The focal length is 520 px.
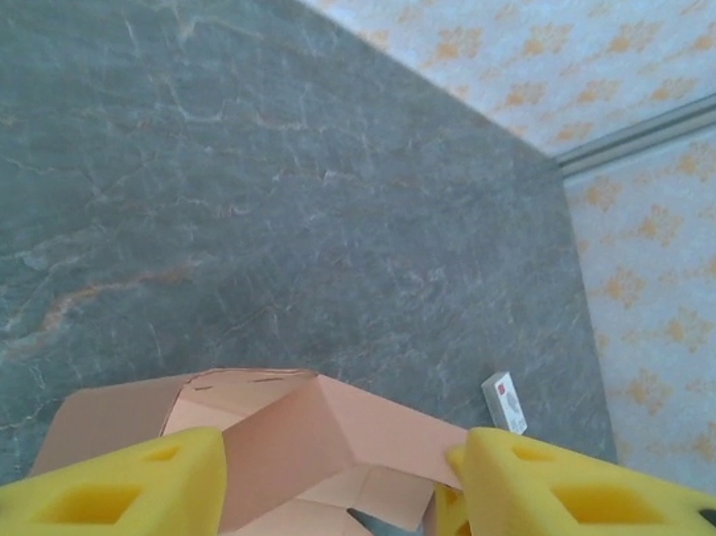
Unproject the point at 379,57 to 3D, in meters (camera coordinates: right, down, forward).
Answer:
(0.020, -0.200, 0.489)

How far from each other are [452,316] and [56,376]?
326mm

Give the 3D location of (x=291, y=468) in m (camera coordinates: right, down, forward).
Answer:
(-0.019, 0.057, 0.148)

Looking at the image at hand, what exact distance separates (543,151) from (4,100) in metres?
0.70

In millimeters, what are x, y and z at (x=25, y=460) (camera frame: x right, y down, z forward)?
(-140, 81, 214)

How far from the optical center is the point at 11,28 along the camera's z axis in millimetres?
249

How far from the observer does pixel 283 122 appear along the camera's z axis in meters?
0.37

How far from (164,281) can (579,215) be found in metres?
0.68

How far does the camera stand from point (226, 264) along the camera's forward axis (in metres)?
0.31

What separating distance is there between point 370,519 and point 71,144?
11.35 inches

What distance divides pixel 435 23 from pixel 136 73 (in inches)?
12.32

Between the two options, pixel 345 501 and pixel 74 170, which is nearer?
pixel 74 170

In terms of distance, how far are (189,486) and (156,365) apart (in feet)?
0.68

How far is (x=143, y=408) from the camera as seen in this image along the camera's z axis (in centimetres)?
15.5

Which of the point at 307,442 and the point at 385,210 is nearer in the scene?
the point at 307,442

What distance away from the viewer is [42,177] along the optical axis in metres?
0.24

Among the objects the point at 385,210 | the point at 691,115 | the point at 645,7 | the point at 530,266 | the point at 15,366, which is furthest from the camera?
the point at 691,115

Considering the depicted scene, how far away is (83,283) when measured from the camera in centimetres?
24.7

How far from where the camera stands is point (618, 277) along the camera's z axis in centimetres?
74.3

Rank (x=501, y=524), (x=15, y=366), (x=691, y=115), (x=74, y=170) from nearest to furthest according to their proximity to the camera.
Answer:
(x=501, y=524) < (x=15, y=366) < (x=74, y=170) < (x=691, y=115)

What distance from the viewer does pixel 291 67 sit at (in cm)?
39.4

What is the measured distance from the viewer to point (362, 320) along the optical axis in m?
0.38

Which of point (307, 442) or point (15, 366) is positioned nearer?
point (307, 442)
